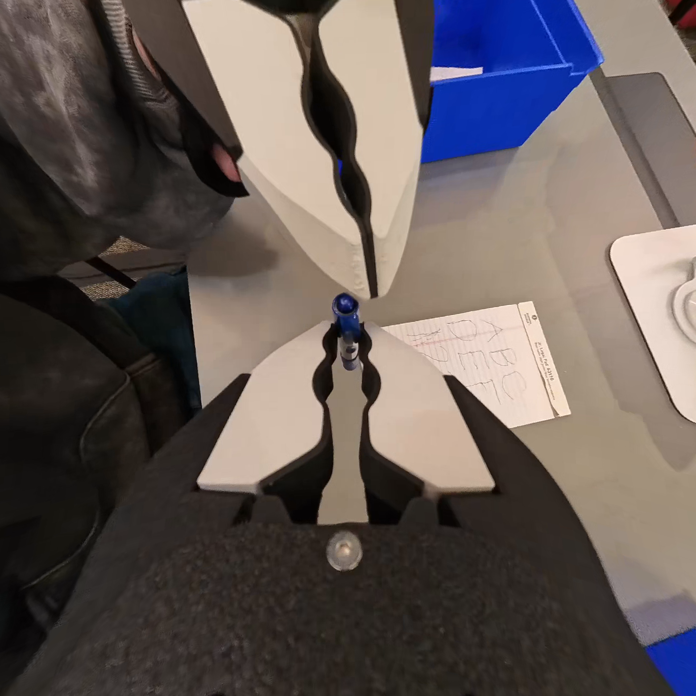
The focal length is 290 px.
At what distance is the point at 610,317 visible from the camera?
0.34 metres

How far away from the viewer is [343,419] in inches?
11.40

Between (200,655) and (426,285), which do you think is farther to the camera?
(426,285)

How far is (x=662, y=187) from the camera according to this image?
15.07 inches

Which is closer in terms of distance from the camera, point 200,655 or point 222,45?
point 200,655

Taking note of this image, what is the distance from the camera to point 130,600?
4.4 cm

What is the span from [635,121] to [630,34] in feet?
0.56

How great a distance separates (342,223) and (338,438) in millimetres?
234

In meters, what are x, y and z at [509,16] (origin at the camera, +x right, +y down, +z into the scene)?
(0.197, -0.405, 0.357)

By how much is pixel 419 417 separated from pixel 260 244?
30.5 centimetres

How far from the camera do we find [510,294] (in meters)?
0.33

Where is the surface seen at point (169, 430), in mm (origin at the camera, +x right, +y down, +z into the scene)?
(-229, 105, 375)

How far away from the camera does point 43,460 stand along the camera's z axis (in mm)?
256

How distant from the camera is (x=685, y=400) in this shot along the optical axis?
31.4cm

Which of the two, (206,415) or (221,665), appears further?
(206,415)

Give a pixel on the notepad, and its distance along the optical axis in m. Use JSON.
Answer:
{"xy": [489, 361], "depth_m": 0.311}

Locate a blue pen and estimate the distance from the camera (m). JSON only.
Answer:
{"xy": [345, 314], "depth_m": 0.106}

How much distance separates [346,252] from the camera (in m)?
0.09

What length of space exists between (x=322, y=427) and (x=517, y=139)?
458 millimetres
